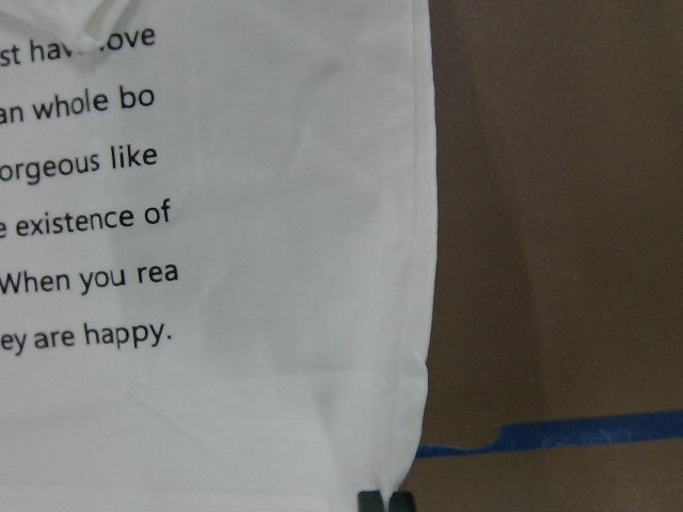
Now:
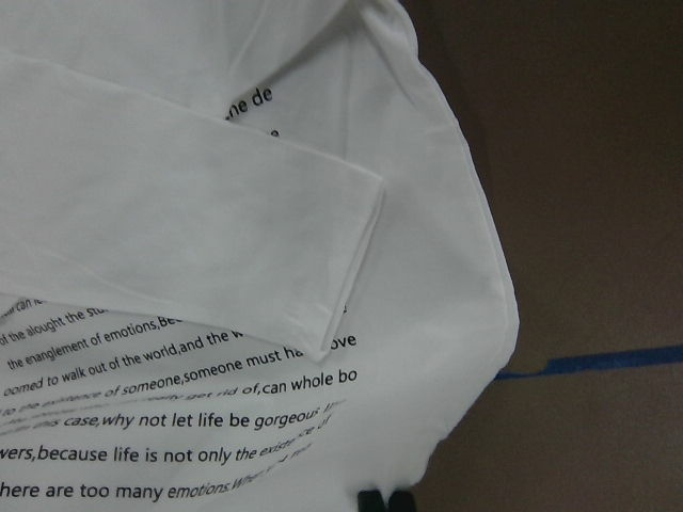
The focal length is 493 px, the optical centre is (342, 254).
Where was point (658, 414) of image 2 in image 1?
out of view
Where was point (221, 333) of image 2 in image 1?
out of view
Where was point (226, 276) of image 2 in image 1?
out of view
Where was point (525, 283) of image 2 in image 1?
[473, 295]
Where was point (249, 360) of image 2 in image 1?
out of view
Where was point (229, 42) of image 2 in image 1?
out of view
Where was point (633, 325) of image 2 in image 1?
[628, 373]
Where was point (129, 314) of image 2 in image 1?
out of view
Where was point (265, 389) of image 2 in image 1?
out of view
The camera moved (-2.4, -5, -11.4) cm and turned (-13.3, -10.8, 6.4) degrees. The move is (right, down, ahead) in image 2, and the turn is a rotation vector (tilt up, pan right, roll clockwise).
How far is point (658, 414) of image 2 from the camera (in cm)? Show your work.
Match in image 1: out of view, so can't triangulate
Depth by eye ≈ 28.3 cm
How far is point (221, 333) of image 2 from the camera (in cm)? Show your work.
Match in image 1: out of view, so can't triangulate
Depth by eye ≈ 29.2 cm
